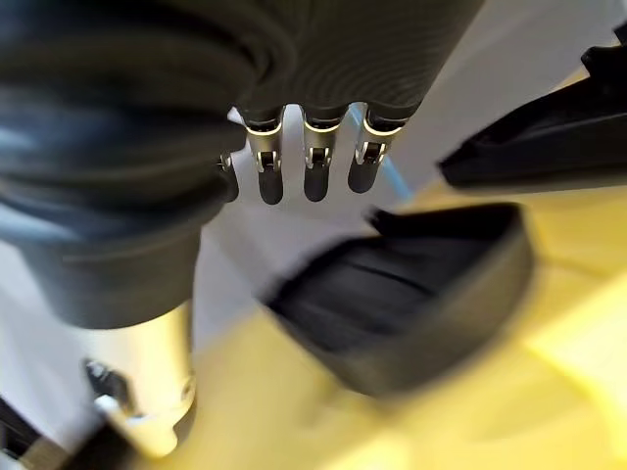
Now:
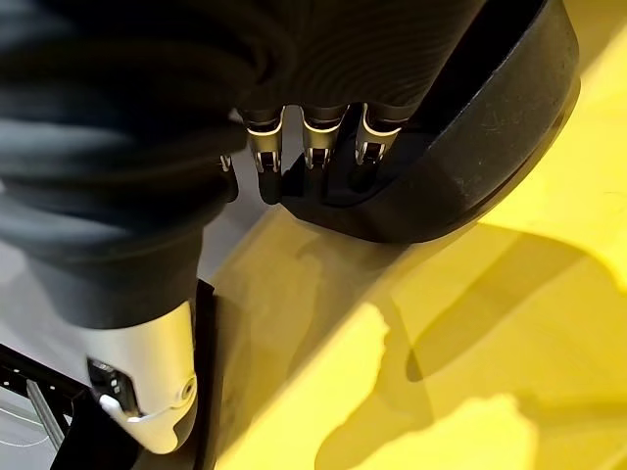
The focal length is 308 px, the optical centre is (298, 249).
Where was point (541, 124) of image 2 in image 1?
[479, 349]
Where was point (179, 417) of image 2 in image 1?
on the gripper
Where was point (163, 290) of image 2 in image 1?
on the gripper
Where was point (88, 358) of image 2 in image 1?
on the gripper
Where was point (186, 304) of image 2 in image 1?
on the gripper
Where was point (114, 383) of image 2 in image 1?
on the gripper
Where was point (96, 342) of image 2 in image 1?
on the gripper
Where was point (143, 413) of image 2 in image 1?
on the gripper
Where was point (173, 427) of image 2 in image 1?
on the gripper
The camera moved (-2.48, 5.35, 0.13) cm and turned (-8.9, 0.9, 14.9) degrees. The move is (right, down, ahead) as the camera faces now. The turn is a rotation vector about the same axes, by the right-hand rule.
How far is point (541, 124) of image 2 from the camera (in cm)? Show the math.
Same point in image 1: (479, 349)
Lens distortion: small
With the camera's turn undone = (479, 349) rotated by (8.9, -0.9, -14.9) degrees = (481, 251)
Parallax in y = 251 - 124 = 127 px
Pixels from centre = 251 - 249 = 2 px
Depth = (focal length · move down - pixels from centre · move ahead) / parallax = (308 · 5.35 - 2 · 0.13) / 127 = (1647.8 - 0.26) / 127 = 1647.54 / 127 = 13.0 cm
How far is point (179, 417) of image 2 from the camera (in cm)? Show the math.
Same point in image 1: it moves with the camera, so can't triangulate
Estimated depth ≈ 9.0 cm
